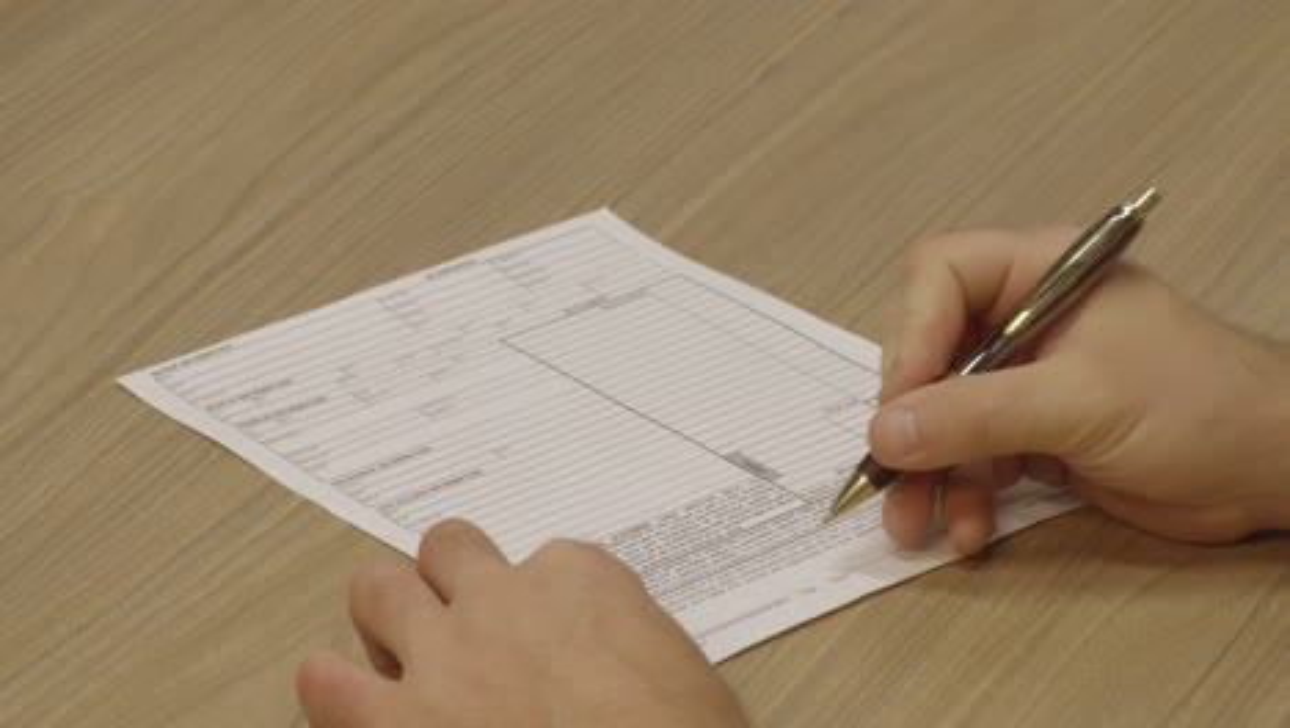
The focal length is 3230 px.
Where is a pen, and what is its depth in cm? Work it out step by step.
Position in the image: (1026, 321)
Opposite edges: (828, 517), (1156, 191)
Size in the image = √((1156 − 828)² + (517 − 191)²) = 462 px
True size ≈ 14.7 cm
Depth = focal length × true size / size in the image = 3230 × 14.7 / 462 = 102.8 cm
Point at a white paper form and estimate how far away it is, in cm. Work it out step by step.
Position in the image: (577, 426)
Opposite edges: (130, 376), (1065, 508)
Size in the image = √((1065 − 130)² + (508 − 376)²) = 944 px
True size ≈ 31.3 cm
Depth = focal length × true size / size in the image = 3230 × 31.3 / 944 = 107.1 cm
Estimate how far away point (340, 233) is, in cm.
117.8
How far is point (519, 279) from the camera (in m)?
1.14
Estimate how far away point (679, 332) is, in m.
1.12
